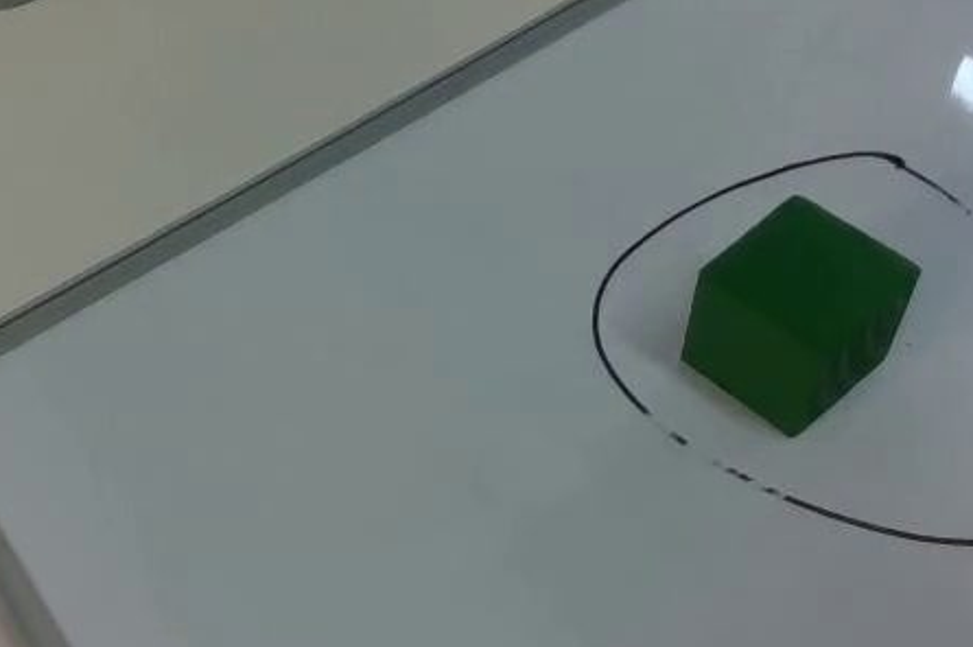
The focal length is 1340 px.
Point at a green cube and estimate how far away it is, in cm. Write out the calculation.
Pixel: (799, 311)
Opposite edges: (733, 396), (855, 228)
Size in the image = sqrt((855 - 733)^2 + (396 - 228)^2) = 208 px
Real size: about 6.7 cm
Distance = focal length * real size / size in the image = 1340 * 6.7 / 208 = 43.2 cm
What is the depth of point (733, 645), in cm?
42.4
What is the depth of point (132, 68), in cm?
62.1
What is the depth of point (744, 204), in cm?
52.1
